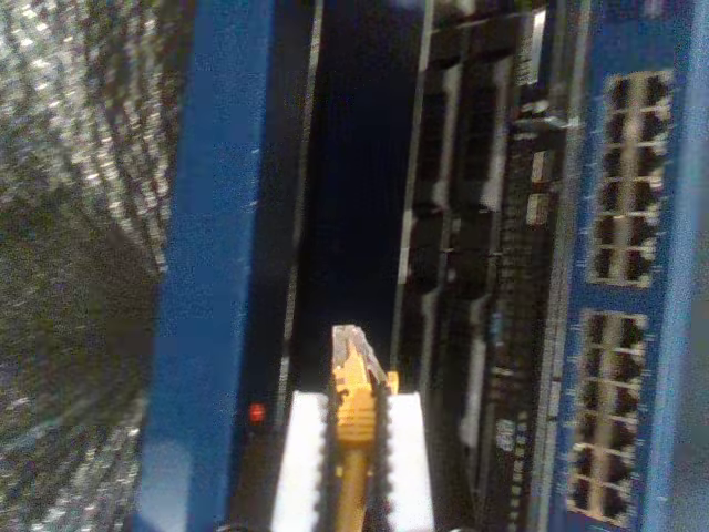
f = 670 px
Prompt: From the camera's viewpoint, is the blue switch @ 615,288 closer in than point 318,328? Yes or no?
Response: Yes

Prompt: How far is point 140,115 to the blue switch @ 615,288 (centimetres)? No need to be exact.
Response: That's roughly 25 centimetres.

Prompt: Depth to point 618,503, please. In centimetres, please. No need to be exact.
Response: 28 centimetres or so.

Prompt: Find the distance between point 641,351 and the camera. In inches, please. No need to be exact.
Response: Around 11 inches.

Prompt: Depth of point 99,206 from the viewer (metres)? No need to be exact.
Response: Point 99,206 sits about 0.34 metres away.

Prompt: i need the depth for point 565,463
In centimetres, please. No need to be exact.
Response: I'd estimate 29 centimetres.

